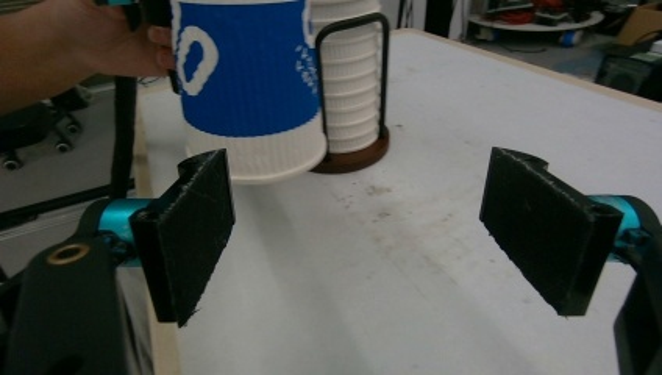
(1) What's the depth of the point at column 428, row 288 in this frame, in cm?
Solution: Approximately 21.0 cm.
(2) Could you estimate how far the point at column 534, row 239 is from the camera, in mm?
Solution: Approximately 87 mm.
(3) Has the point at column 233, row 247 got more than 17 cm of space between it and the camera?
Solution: Yep.
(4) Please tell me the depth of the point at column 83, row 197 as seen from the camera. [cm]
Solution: Approximately 130.2 cm.
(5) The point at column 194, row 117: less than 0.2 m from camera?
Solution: Yep.
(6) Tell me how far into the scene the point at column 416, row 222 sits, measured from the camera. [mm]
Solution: Approximately 255 mm.
